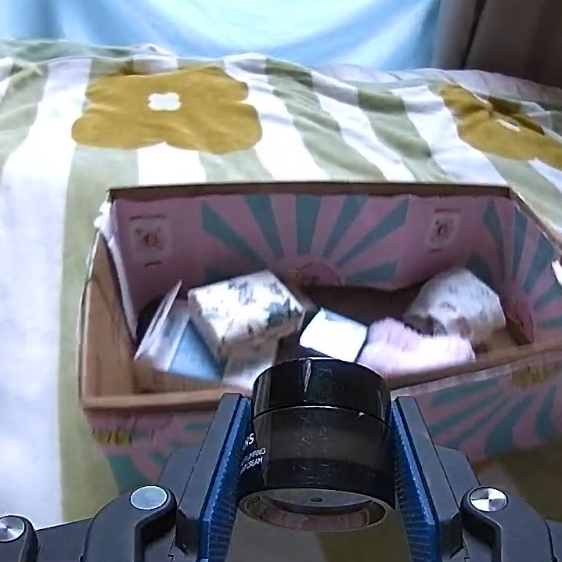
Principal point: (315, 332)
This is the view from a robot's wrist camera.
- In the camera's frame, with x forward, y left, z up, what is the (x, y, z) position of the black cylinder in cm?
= (9.2, 0.1, -3.6)
